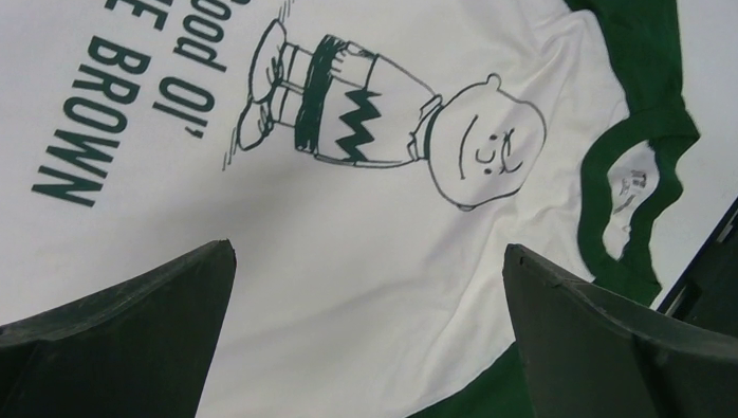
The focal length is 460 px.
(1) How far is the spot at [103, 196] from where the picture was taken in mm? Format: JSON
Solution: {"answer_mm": 250}
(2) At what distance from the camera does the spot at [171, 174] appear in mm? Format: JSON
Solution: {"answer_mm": 261}
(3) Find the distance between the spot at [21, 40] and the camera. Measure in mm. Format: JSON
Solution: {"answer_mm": 236}
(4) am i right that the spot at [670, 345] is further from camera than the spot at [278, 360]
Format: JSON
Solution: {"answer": false}
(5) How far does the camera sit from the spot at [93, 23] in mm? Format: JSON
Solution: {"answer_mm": 247}
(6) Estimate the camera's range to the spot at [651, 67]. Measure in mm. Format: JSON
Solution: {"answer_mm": 385}
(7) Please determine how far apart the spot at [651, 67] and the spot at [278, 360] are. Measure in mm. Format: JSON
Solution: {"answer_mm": 385}
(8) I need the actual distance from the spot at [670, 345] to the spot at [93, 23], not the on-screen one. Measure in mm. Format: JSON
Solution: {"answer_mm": 291}
